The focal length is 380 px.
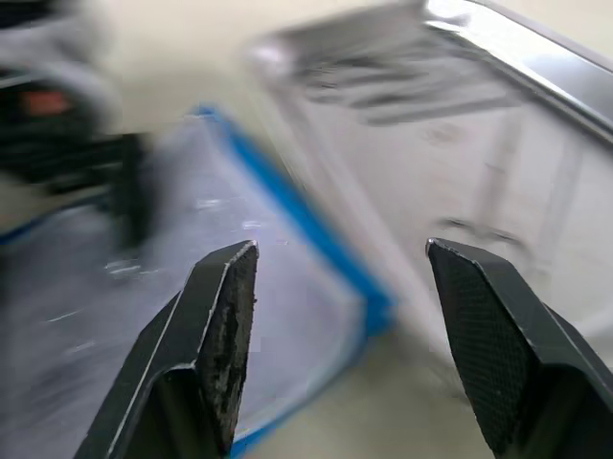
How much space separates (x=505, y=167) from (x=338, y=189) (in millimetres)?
103

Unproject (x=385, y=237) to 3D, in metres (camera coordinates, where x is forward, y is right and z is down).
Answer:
(0.188, 0.040, 0.006)

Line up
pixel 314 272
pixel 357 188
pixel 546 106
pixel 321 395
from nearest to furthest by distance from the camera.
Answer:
pixel 321 395
pixel 314 272
pixel 357 188
pixel 546 106

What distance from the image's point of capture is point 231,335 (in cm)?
7.1

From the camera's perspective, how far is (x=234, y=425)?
0.233 ft

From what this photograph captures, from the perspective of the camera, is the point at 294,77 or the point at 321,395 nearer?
the point at 321,395

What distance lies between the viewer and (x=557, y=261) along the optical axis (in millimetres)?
178

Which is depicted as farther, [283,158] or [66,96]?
[283,158]

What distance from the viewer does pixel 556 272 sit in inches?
6.85

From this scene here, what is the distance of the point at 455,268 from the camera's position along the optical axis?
0.272ft

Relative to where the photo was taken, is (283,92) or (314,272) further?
(283,92)

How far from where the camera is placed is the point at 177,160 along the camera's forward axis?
0.204 metres

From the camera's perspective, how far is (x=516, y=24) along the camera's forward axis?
11.88 inches

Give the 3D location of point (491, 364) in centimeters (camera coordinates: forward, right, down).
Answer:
(6.7, 3.4, 2.5)

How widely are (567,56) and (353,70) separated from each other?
0.157 meters

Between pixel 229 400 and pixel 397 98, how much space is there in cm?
25.7

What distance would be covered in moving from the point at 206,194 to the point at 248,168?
2.6 cm

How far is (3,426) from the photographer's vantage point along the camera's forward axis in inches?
5.41

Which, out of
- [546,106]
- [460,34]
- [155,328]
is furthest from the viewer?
[460,34]

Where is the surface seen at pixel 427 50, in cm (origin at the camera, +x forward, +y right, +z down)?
(31.9, 10.4, -15.1)

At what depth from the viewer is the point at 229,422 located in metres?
0.068

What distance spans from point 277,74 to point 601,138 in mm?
231

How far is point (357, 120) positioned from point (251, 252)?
0.189 metres
